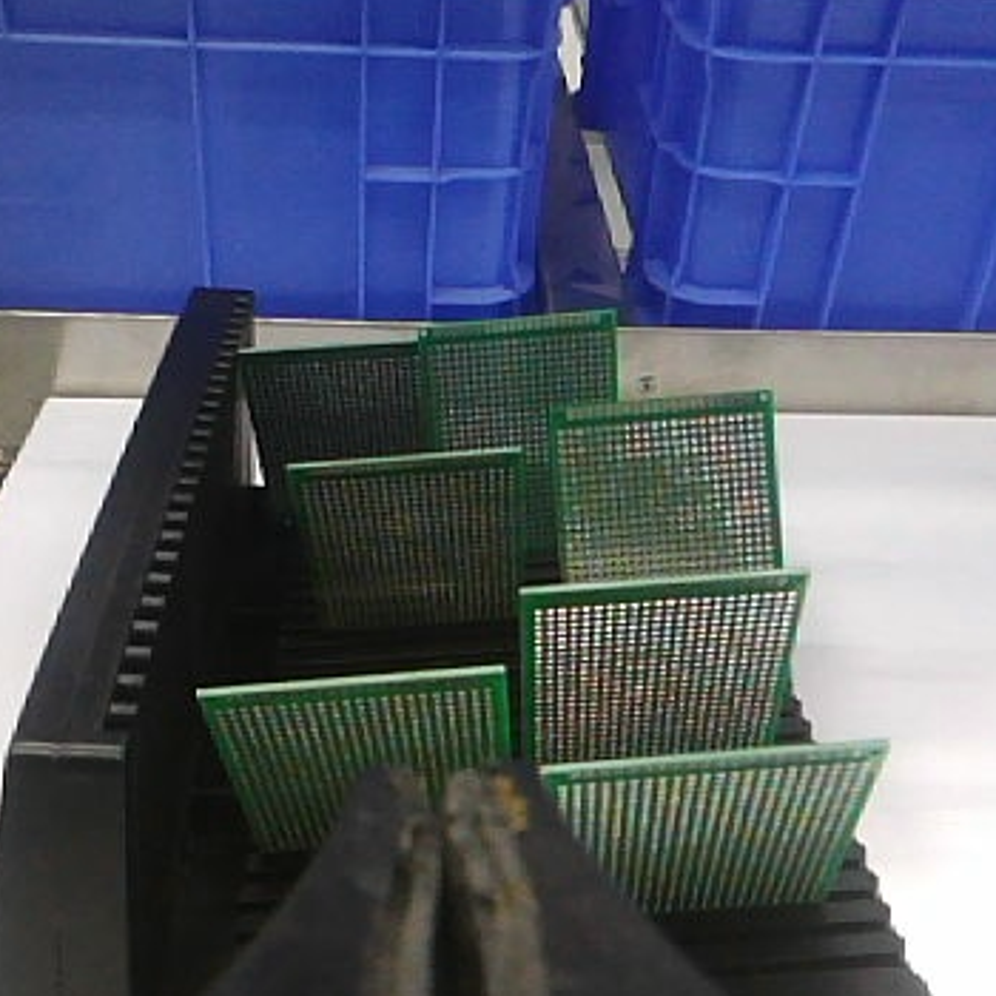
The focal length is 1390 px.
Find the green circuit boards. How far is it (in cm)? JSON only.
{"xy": [661, 667], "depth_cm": 31.2}
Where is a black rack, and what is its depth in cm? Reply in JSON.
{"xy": [109, 749], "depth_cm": 24.5}
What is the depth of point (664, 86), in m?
0.581
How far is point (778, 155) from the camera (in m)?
0.566
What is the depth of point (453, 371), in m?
0.423
